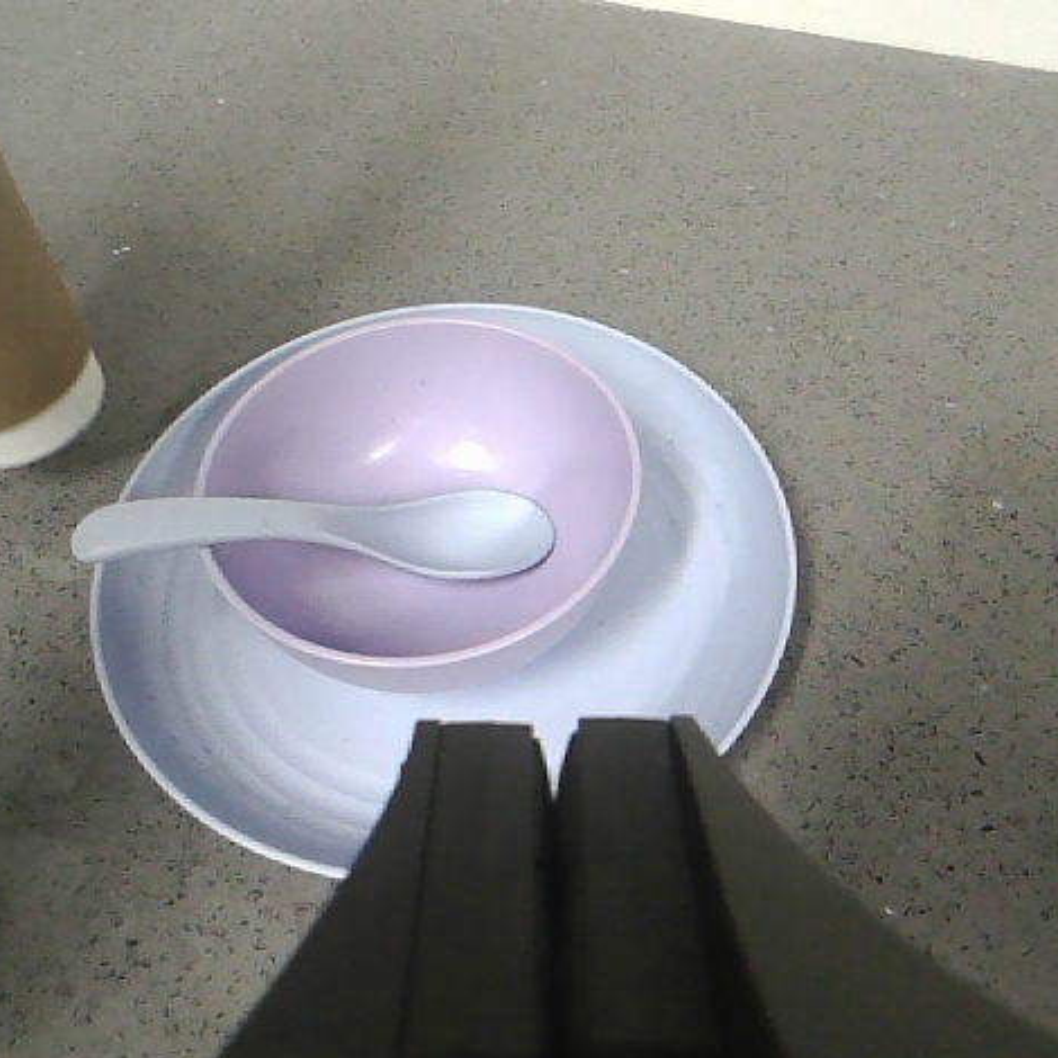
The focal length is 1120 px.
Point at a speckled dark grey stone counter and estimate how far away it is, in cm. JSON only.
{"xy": [960, 271], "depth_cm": 47.9}
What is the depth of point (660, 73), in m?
0.583
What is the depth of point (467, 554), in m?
0.376
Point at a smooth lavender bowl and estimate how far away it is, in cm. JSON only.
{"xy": [399, 431], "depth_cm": 39.1}
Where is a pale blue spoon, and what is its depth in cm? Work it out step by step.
Pixel: (318, 530)
Edges: (73, 535), (554, 535)
Apparent span = 554 − 73 = 481 px
Physical span ≈ 15.0 cm
Distance from the camera = focal length × physical span / apparent span = 1120 × 15.0 / 481 = 34.9 cm
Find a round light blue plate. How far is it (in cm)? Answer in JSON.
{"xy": [712, 566], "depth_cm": 37.5}
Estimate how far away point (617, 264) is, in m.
0.488
